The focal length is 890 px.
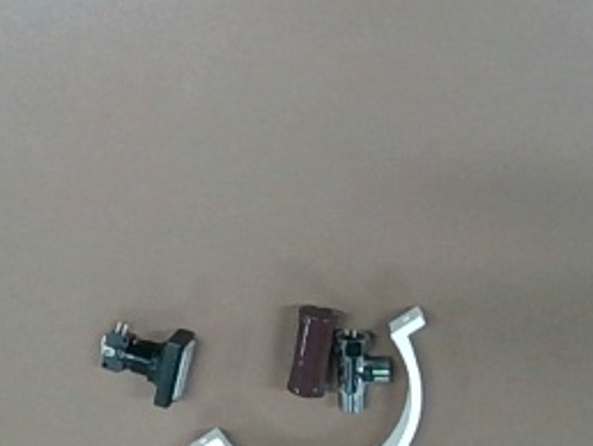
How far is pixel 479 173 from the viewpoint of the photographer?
0.642 m

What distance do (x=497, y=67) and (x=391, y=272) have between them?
164 millimetres

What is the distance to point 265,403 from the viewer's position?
0.674 metres

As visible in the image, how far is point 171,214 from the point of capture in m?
0.643

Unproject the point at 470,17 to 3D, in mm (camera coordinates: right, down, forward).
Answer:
(121, -144, 620)

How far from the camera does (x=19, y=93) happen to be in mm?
623

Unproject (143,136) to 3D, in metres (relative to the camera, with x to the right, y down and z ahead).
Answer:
(-0.110, -0.062, 0.632)

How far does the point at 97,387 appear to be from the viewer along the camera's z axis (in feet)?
2.193

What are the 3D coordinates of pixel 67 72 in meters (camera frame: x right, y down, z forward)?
(-0.162, -0.107, 0.621)

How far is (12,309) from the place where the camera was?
0.655 meters

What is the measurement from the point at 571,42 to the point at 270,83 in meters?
0.213

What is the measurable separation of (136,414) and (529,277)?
30.8 cm

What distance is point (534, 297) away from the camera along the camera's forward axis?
0.661 meters

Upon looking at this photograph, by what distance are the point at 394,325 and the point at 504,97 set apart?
0.591 feet

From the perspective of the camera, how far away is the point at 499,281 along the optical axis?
0.658m

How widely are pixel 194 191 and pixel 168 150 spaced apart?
0.114 ft

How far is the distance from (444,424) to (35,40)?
0.410 metres

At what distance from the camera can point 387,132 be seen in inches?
24.99
